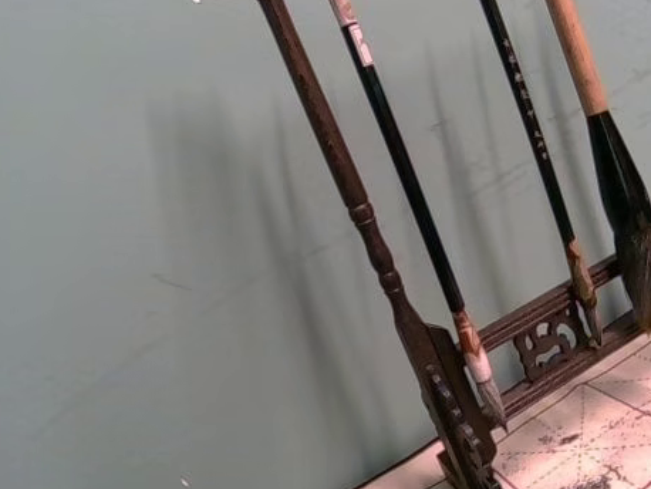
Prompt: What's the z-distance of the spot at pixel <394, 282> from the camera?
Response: 34.9cm.

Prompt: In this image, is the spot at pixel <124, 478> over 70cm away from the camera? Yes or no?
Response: No.

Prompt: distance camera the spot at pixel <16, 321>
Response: 45.4cm.

